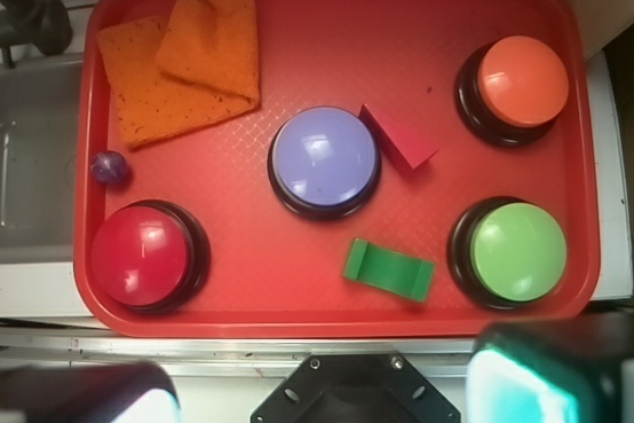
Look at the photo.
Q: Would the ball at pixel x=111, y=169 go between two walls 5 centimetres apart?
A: yep
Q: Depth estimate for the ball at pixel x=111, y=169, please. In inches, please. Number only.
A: 11
